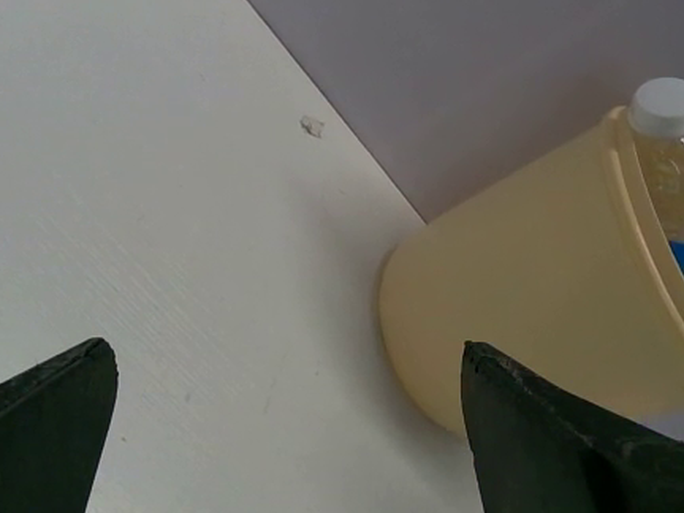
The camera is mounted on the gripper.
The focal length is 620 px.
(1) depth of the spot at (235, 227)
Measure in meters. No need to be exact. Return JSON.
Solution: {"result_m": 0.48}
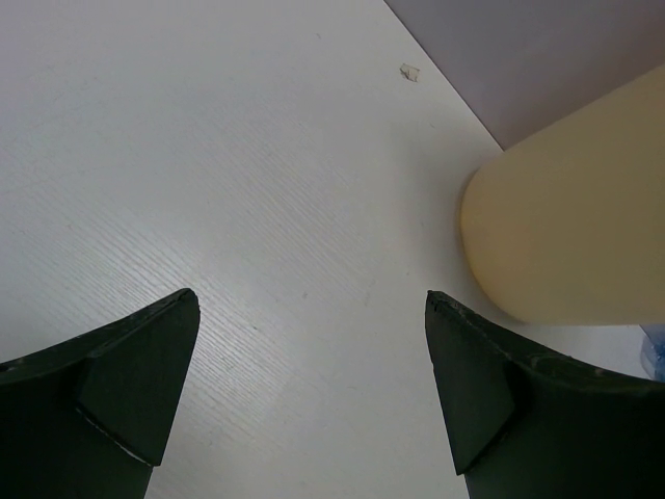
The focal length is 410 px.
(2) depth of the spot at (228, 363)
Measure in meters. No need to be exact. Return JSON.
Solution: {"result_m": 0.30}
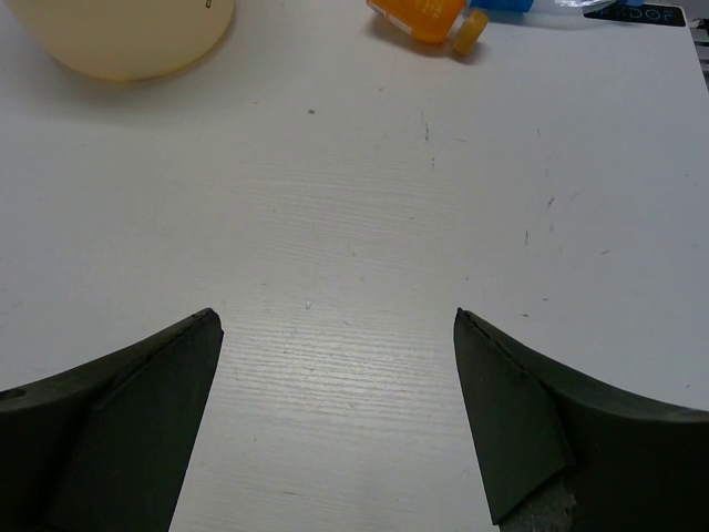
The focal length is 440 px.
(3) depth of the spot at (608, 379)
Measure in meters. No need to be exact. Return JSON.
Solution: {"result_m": 0.31}
